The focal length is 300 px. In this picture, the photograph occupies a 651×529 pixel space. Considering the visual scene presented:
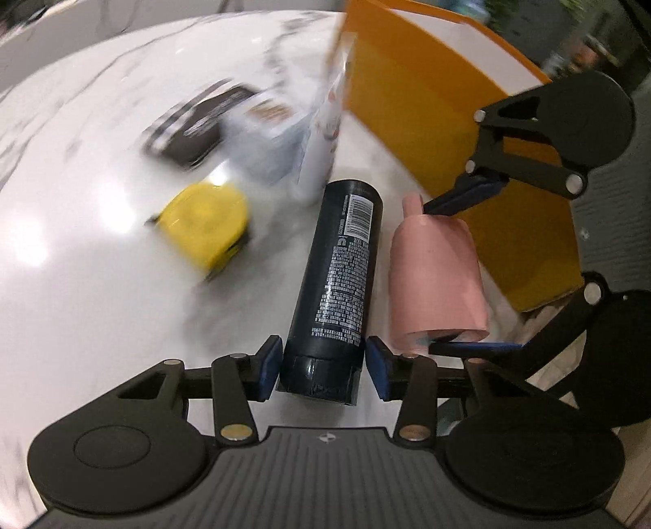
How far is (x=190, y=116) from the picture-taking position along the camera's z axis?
197 mm

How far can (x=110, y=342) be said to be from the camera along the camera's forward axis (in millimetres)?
144

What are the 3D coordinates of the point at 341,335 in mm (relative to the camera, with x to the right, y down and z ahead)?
(7, 31, 145)

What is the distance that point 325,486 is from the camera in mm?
43

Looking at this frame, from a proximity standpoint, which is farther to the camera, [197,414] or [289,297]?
[289,297]

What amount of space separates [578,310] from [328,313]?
0.112 meters

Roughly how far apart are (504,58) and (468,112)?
221 millimetres

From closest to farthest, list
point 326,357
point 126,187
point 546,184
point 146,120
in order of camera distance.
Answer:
point 546,184 → point 326,357 → point 126,187 → point 146,120

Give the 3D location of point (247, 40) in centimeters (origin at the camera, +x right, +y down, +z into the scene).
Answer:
(-10.4, -30.3, 30.2)

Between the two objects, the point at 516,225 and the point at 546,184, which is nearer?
the point at 546,184

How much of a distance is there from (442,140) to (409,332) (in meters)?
0.147

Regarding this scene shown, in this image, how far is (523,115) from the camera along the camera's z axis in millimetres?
109

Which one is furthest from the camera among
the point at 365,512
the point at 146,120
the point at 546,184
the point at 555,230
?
the point at 146,120

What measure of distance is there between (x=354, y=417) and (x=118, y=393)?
13.7 centimetres

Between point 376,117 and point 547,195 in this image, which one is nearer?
point 547,195

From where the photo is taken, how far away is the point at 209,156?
0.212 meters

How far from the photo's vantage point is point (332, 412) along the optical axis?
0.540 ft

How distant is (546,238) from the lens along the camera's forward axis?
171 millimetres

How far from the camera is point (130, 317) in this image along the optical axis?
0.505 ft

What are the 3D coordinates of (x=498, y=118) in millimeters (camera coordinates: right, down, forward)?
(83, -74, 116)

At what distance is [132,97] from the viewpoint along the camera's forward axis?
0.221 metres

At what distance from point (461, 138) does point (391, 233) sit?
0.296ft
